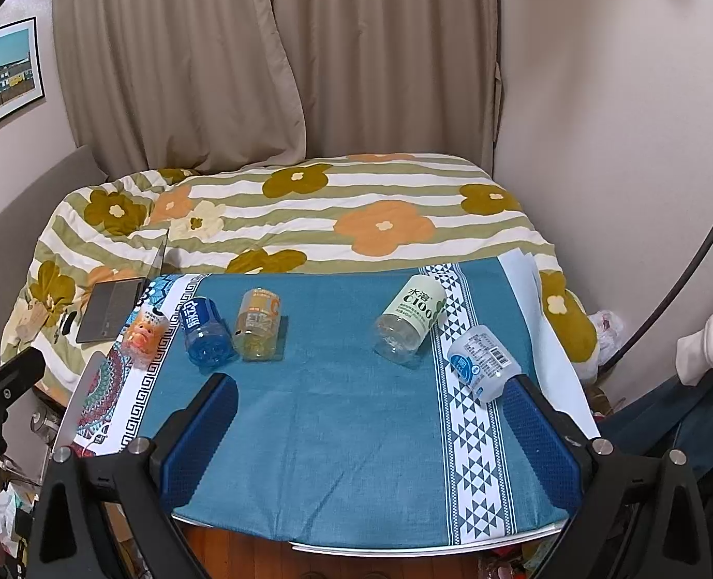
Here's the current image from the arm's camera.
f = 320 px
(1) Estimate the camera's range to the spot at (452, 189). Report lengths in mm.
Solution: 1074
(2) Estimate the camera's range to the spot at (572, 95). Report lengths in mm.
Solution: 695
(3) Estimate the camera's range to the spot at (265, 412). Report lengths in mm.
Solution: 353
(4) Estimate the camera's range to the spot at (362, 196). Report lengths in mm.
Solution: 1052
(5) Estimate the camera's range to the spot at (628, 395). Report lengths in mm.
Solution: 597
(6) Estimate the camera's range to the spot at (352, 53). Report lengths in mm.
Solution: 1125
